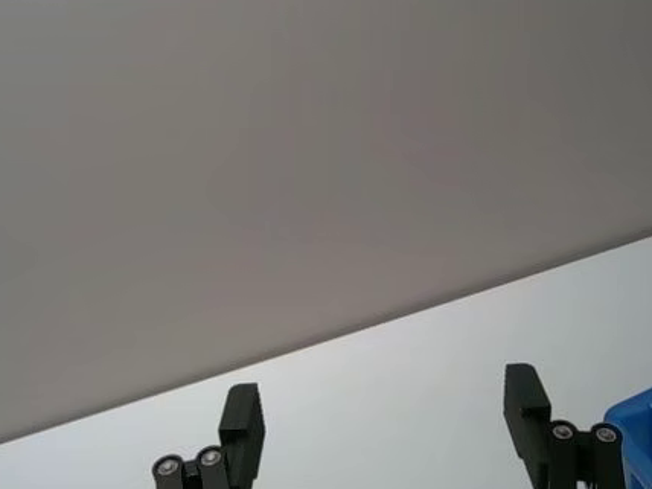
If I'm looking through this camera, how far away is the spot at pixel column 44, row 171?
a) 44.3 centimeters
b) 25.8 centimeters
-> a
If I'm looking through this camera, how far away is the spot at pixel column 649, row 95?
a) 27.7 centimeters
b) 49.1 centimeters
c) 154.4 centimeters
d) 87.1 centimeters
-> b
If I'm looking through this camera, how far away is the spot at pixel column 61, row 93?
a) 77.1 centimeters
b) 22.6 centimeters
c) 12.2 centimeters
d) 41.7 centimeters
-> d
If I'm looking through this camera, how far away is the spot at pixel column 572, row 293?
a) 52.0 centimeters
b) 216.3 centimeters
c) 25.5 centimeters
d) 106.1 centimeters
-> a
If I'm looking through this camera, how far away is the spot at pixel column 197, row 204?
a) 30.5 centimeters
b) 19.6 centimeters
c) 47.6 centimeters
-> c
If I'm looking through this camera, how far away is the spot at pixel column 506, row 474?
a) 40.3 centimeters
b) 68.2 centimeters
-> a
